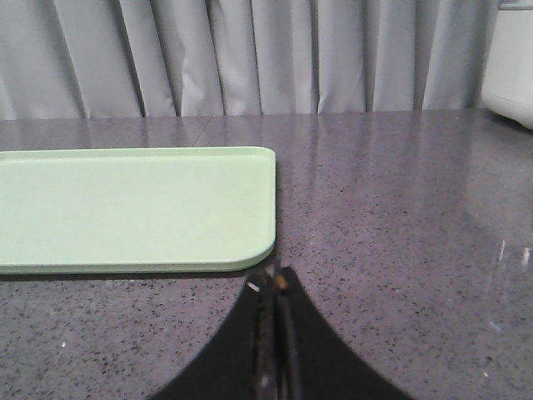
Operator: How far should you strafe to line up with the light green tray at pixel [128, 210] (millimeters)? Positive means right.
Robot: -132
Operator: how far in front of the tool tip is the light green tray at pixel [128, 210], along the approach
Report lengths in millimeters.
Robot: 257
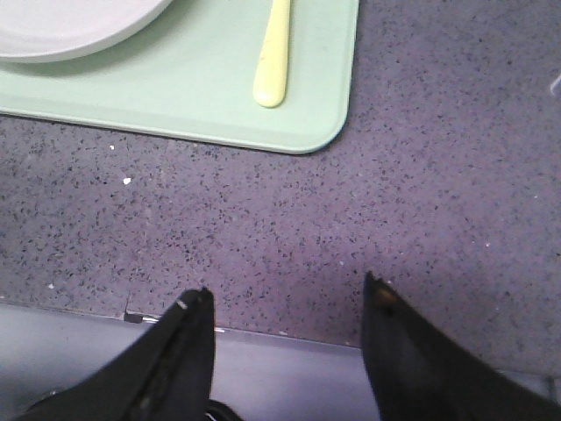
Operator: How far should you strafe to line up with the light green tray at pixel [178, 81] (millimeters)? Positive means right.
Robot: -76
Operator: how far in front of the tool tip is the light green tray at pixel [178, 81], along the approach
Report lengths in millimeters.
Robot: 223
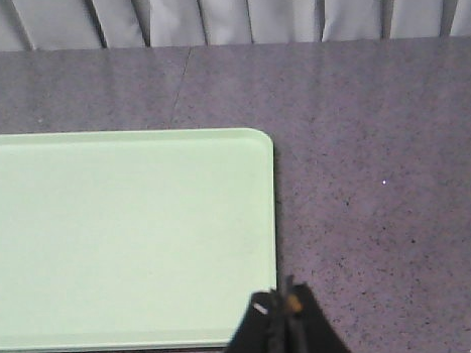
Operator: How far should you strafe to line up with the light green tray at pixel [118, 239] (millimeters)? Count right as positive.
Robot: -137
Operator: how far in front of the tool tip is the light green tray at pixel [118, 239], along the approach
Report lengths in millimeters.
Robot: 285
